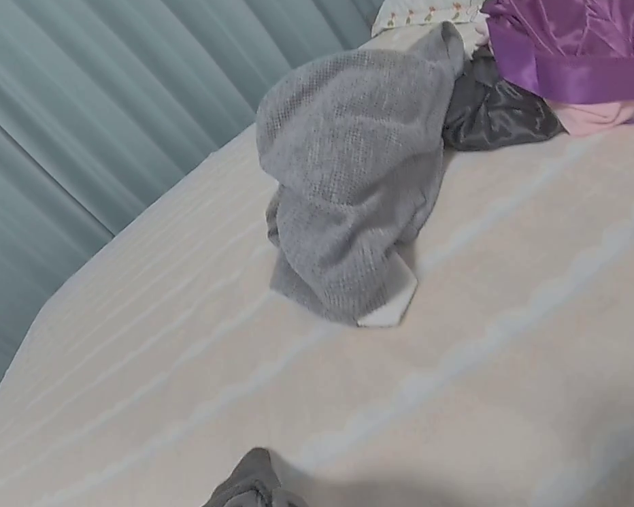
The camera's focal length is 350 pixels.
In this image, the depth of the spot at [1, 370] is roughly 60.9 inches.
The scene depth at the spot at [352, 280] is 7.7 inches.
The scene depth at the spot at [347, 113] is 10.0 inches.
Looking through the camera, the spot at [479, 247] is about 8.6 inches away.
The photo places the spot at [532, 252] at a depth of 7.7 inches.
